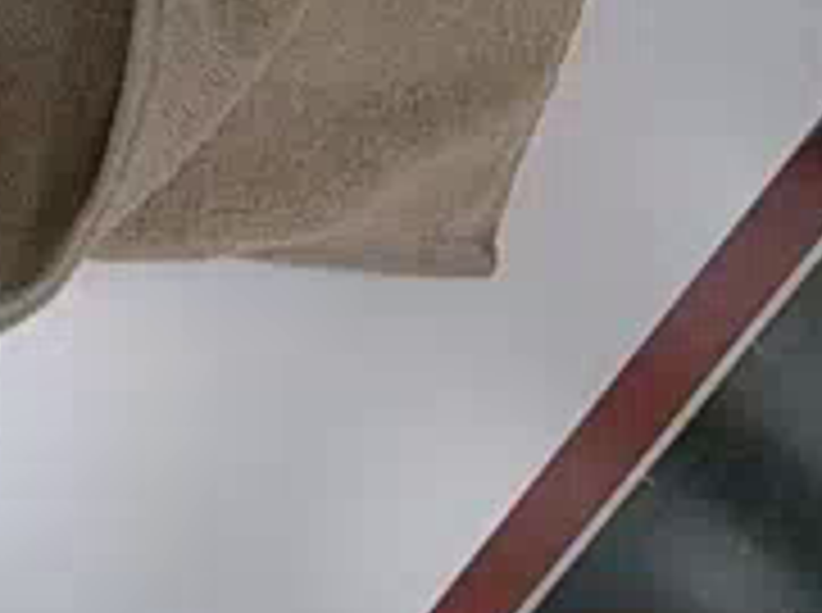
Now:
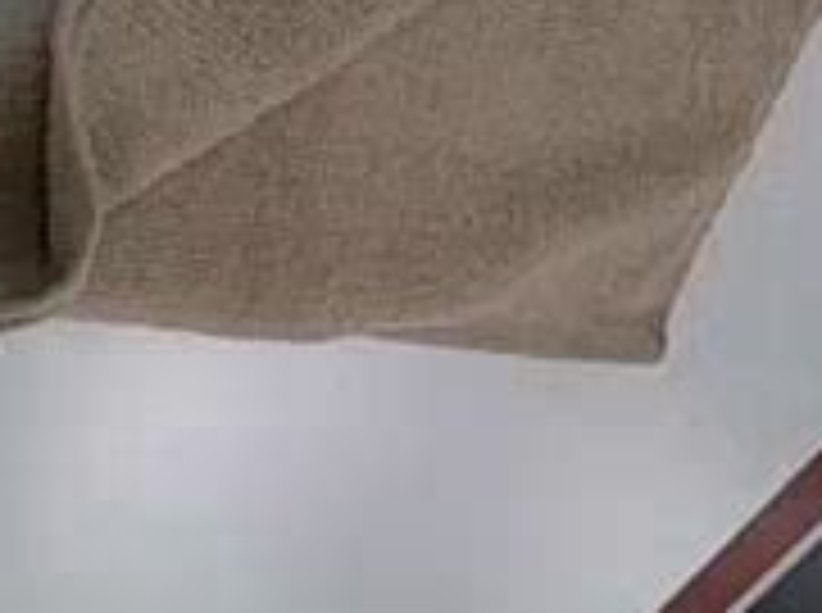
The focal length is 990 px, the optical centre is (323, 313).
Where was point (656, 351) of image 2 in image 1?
[488, 265]
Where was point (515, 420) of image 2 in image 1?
[370, 341]
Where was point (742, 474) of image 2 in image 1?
[562, 392]
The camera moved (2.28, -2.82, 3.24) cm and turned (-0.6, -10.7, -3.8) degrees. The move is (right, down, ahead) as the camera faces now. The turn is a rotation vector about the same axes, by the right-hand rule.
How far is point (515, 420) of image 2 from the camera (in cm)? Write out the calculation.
Match in image 1: (370, 341)
Lens distortion: small
With the camera's turn undone = (370, 341) rotated by (0.6, 10.7, 3.8) degrees = (557, 341)
Shift in y = 341 - 420 = -79 px
Pixels from centre = 341 - 313 = 28 px
Depth = (focal length · move down - pixels from centre · move ahead) / shift = (990 · (-2.82) - 28 · 3.24) / (-79) = (-2791.8 - 90.72) / (-79) = -2882.52 / (-79) = 36.5 cm
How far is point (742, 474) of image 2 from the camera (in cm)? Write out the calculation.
Match in image 1: (562, 392)
Lens distortion: small
With the camera's turn undone = (562, 392) rotated by (0.6, 10.7, 3.8) degrees = (763, 409)
Shift in y = 409 - 474 = -65 px
Pixels from centre = 409 - 313 = 96 px
Depth = (focal length · move down - pixels from centre · move ahead) / shift = (990 · (-2.82) - 96 · 3.24) / (-65) = (-2791.8 - 311.04) / (-65) = -3102.84 / (-65) = 47.7 cm
